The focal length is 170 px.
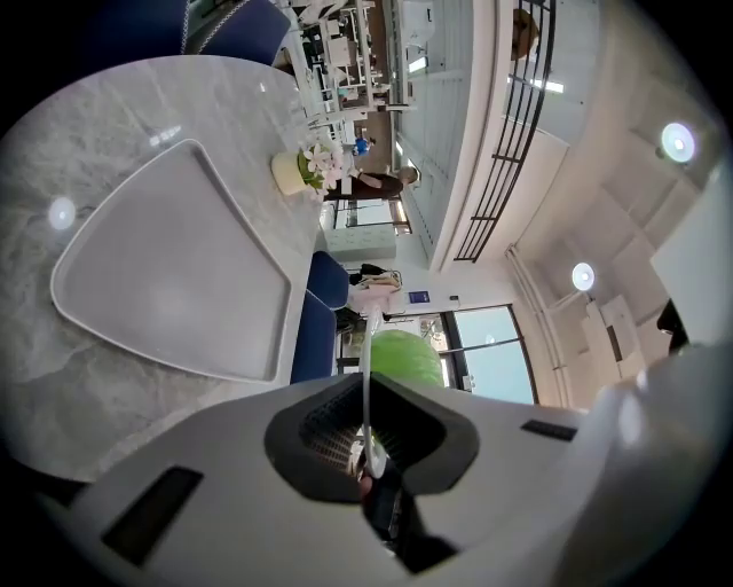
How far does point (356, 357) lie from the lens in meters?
3.488

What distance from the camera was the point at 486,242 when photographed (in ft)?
11.605

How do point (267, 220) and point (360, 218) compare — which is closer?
point (267, 220)

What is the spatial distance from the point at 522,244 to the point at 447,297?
2.581 meters

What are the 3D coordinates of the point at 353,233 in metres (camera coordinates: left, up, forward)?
(0.283, 1.493, 4.327)

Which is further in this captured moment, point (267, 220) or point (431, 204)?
point (431, 204)

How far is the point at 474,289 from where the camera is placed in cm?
377.4

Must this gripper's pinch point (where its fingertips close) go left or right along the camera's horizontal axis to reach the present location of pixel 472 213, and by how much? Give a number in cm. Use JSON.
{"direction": "right", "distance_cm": 193.7}

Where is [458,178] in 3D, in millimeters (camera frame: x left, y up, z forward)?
(-1465, 1762, 2237)

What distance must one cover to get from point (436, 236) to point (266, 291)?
3750mm

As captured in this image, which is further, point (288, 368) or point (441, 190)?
point (441, 190)

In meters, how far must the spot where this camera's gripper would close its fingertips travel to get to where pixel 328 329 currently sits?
0.554

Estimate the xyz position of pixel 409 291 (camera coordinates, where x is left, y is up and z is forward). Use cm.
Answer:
(-101.9, -0.5, 386.6)

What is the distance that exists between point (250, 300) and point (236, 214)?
0.542 feet

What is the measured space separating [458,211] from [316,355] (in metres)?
3.319

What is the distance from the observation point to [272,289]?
1.263ft

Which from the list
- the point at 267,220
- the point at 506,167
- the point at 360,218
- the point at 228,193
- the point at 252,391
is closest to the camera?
the point at 228,193

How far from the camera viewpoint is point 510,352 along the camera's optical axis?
318.5cm

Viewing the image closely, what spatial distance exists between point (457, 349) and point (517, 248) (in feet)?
10.340

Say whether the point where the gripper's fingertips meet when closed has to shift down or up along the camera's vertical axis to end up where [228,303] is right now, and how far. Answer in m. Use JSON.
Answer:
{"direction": "up", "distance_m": 0.033}

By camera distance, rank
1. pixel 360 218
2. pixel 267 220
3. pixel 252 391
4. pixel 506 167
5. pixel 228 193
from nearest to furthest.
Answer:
pixel 228 193 → pixel 252 391 → pixel 267 220 → pixel 506 167 → pixel 360 218

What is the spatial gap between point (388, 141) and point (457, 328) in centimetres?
584.1

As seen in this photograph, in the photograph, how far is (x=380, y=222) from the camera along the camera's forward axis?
466.0 centimetres

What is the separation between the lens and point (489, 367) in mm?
3115

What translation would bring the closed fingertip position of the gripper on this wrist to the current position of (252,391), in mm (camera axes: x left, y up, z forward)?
(235, -150, 180)

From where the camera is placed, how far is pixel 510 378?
115.34 inches

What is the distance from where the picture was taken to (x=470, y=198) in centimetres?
244.8
